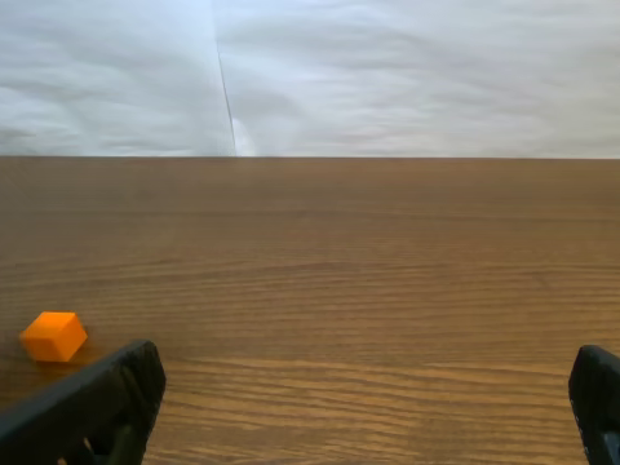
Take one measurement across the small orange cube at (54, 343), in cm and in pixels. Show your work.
Real size ≈ 3.8 cm
Edges: (54, 311), (54, 362)
Size in pixels = 362 − 311 = 51 px
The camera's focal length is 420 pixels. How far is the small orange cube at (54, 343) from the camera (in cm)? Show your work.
Depth = focal length × real size ÷ size in pixels = 420 × 3.8 ÷ 51 = 31.3 cm
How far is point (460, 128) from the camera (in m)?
0.608
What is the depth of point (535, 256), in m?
0.424
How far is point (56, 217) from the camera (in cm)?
50.3
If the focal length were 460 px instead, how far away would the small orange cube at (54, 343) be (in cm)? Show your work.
Depth = focal length × real size ÷ size in pixels = 460 × 3.8 ÷ 51 = 34.3 cm
